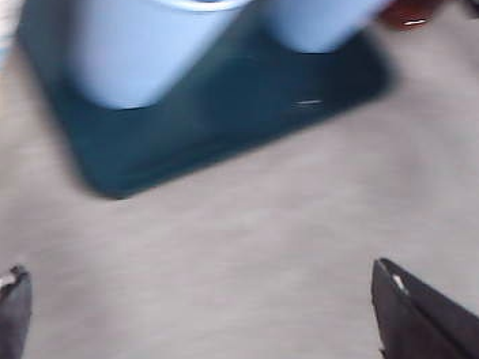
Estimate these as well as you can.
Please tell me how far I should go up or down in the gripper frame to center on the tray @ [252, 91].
Down by 5.1 centimetres
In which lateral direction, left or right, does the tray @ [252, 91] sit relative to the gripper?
Right
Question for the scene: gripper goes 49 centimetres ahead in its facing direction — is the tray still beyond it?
No
